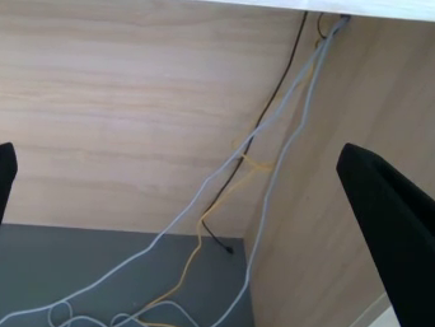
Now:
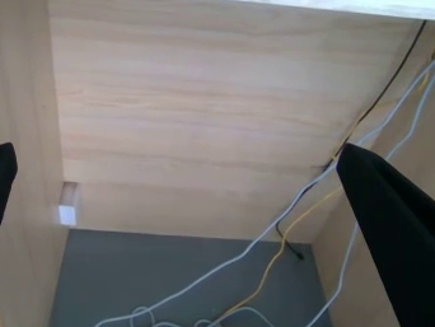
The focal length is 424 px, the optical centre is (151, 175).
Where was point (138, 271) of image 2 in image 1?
[63, 264]
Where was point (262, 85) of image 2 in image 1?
[159, 77]
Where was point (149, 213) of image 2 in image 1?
[75, 206]
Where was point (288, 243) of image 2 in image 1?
[215, 237]
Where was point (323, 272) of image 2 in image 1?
[249, 268]
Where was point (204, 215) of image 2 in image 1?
[130, 209]
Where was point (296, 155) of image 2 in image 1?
[209, 148]
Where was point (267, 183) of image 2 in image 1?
[186, 177]
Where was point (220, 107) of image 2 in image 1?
[122, 99]
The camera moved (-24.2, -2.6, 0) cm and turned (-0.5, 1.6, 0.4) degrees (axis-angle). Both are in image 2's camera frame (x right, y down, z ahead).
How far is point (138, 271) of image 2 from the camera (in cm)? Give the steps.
Same point in image 1: (63, 264)
Lens distortion: small
Corrected for the turn = (63, 264) rotated by (0.5, -1.6, -0.4) degrees = (51, 261)
Disparity in x = 51 - 138 = -87 px
Pixels from centre = 51 - 151 = -100 px
Depth = (focal length * move right - pixels from centre * move ahead) / disparity = (424 * (-24.2) - (-100) * 0) / (-87) = (-10260.8 - 0) / (-87) = -10260.8 / (-87) = 117.9 cm
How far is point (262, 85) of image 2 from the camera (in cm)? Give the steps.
Same point in image 1: (159, 77)
Lens distortion: small
Corrected for the turn = (159, 77) rotated by (0.5, -1.6, -0.4) degrees = (146, 73)
Disparity in x = 146 - 262 = -116 px
Pixels from centre = 146 - 151 = -5 px
Depth = (focal length * move right - pixels from centre * move ahead) / disparity = (424 * (-24.2) - (-5) * 0) / (-116) = (-10260.8 - 0) / (-116) = -10260.8 / (-116) = 88.5 cm
